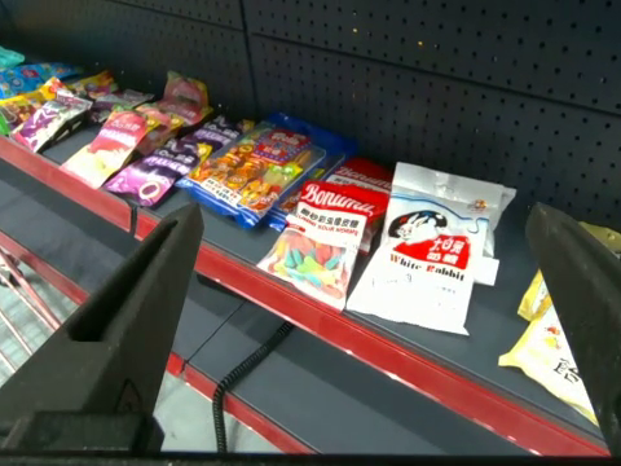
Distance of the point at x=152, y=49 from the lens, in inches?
Approx. 34.6 inches.
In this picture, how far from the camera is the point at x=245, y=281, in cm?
Approx. 56.8 centimetres.
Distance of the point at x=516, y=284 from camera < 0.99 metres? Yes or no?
Yes.
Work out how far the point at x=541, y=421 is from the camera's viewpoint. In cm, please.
Approx. 40.4 centimetres.
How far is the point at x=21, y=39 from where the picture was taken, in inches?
Approx. 46.2 inches.
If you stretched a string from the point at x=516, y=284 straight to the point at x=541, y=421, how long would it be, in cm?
Approx. 16.4 centimetres.
